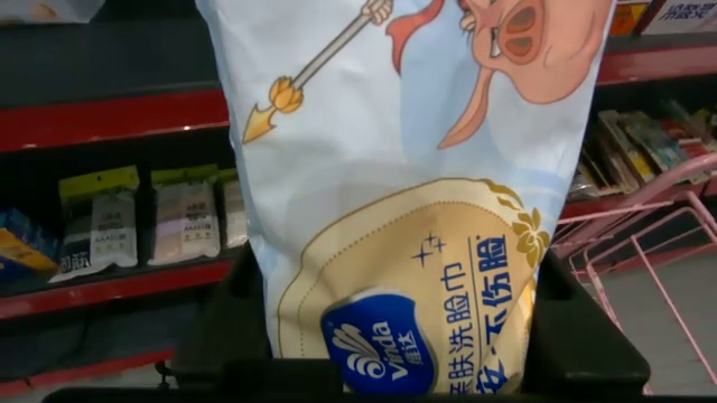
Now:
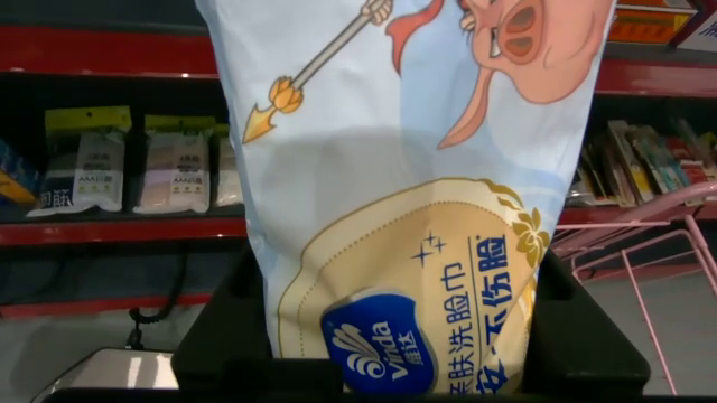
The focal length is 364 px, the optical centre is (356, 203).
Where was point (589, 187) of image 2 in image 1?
[590, 179]
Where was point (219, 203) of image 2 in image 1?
[229, 244]
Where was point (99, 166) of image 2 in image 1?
[112, 225]
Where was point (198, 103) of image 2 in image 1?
[201, 152]
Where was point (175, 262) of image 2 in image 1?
[193, 311]
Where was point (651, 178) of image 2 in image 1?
[651, 161]
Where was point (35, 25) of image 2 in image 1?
[44, 104]
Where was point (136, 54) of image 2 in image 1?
[135, 116]
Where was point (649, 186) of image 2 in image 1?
[649, 169]
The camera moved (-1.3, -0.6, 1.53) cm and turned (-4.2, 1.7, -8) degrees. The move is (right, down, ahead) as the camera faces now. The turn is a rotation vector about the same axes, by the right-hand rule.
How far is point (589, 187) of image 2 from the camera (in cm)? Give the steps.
Match in image 1: (590, 179)
Lens distortion: small
With the camera's turn undone = (590, 179) rotated by (4.2, -1.7, 8) degrees = (579, 185)
Shift in x = 579 − 589 = -10 px
Pixels from centre = 579 − 356 = 223 px
Depth = (focal length × move right − pixels from centre × move ahead) ÷ shift = (364 × (-1.3) − 223 × 1.53) ÷ (-10) = (-473.2 − 341.19) ÷ (-10) = -814.39 ÷ (-10) = 81.4 cm
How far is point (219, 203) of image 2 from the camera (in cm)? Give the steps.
Match in image 1: (229, 244)
Lens distortion: small
With the camera's turn undone = (229, 244) rotated by (4.2, -1.7, 8) degrees = (215, 199)
Shift in x = 215 − 219 = -4 px, too small to triangulate
Depth by eye ≈ 69.3 cm
